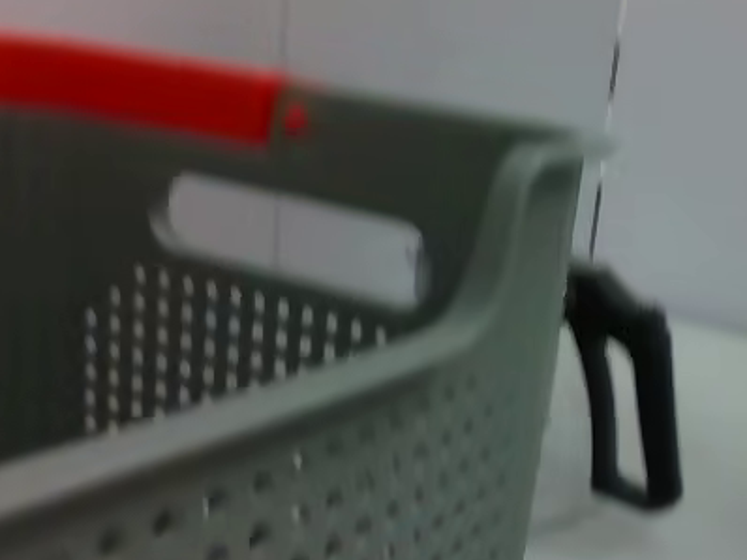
the grey storage bin vs the black handle @ (x=605, y=312) farther = the black handle
max dimension of the black handle @ (x=605, y=312) = 10 cm
